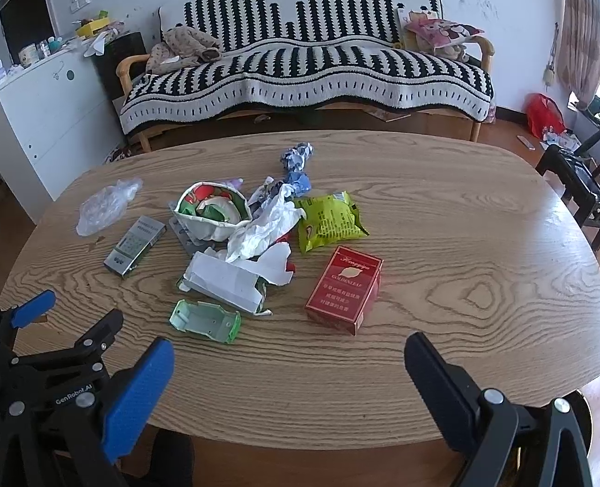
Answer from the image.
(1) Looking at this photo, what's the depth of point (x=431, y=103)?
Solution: Roughly 38.8 inches.
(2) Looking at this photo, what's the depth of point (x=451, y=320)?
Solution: Roughly 10.8 inches.
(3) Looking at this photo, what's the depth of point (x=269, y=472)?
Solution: Roughly 19.9 inches.
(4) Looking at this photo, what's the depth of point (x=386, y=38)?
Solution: Roughly 46.8 inches.
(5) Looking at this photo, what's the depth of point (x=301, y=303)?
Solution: Roughly 12.0 inches.
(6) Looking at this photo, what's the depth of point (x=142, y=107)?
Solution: Roughly 39.9 inches.
